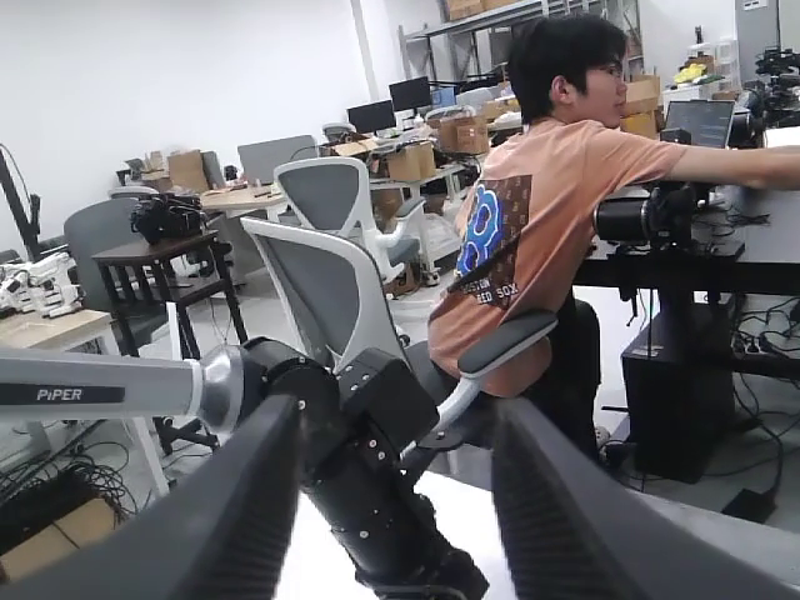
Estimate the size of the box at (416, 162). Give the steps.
Physical size ≈ 27.3 cm
Edge pixels: (387, 167), (434, 159)
Size in the image = √((434 - 387)² + (167 - 159)²) = 48 px
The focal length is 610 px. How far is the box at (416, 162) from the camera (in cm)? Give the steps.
Depth = focal length × physical size / size in the image = 610 × 27.3 / 48 = 346.9 cm
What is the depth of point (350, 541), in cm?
43.6
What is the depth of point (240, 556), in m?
0.079
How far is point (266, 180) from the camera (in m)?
4.040
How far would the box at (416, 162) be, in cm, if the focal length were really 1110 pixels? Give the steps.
Depth = focal length × physical size / size in the image = 1110 × 27.3 / 48 = 631.3 cm
